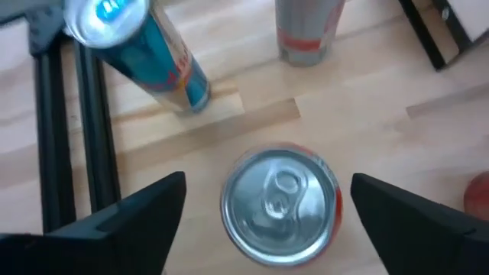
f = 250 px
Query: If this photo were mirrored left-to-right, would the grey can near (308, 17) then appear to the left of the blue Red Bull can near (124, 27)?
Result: Yes
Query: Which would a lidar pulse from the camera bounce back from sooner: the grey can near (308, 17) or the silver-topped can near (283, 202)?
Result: The silver-topped can
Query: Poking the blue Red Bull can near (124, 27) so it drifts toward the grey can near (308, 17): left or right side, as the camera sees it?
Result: Left
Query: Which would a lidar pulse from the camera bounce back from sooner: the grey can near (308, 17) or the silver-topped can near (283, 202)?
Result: The silver-topped can
